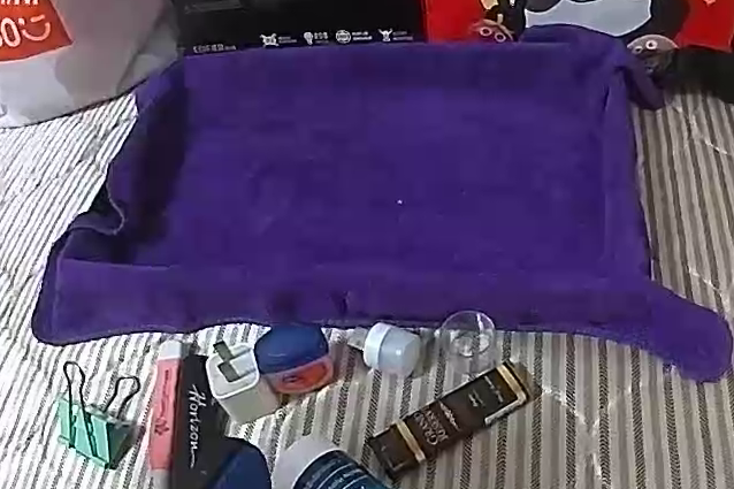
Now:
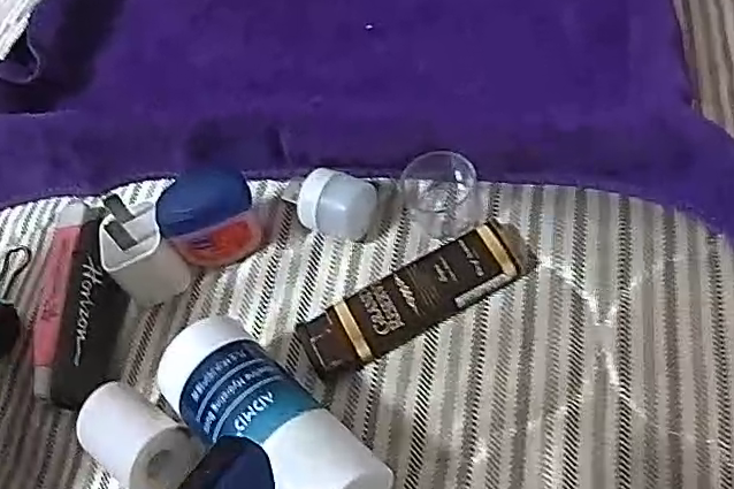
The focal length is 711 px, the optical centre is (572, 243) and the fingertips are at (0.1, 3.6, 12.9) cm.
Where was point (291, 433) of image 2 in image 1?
out of view
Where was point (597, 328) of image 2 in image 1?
[585, 436]
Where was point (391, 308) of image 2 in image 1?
[438, 426]
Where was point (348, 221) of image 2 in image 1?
[402, 363]
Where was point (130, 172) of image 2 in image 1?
[215, 316]
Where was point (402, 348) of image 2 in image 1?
[447, 453]
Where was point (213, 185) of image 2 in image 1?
[298, 335]
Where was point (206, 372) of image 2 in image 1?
[312, 474]
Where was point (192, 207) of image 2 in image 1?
[284, 352]
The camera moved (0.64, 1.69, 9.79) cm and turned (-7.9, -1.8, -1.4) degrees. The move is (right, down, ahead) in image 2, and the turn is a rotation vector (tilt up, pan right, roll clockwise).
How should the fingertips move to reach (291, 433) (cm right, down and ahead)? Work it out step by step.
Match in image 1: out of view, so can't triangulate
Estimated depth ≈ 17.7 cm
Right of the camera ≈ -7.6 cm
Down from the camera ≈ 5.2 cm
Offset = (right, down, depth) - fingertips = (-7.6, 5.2, 17.7) - (0.1, 3.6, 12.9) = (-7.7, 1.6, 4.8) cm
Would the fingertips close on that exact spot? no
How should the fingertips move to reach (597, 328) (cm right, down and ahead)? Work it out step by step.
Match in image 1: (585, 436)
Lens distortion: small
Corrected for the turn = (585, 436) rotated by (7.9, 1.8, 1.4) degrees = (603, 335)
Parallax in y = 335 - 328 = 7 px, too small to triangulate
Estimated depth ≈ 23.3 cm
Right of the camera = (x - centre x) · depth / focal length = (597 - 572) · 23.3 / 711 = 0.8 cm
Down from the camera = (y - centre y) · depth / focal length = (328 - 243) · 23.3 / 711 = 2.8 cm
Offset = (right, down, depth) - fingertips = (0.8, 2.8, 23.3) - (0.1, 3.6, 12.9) = (0.7, -0.8, 10.4) cm
Would the fingertips close on that exact spot? no
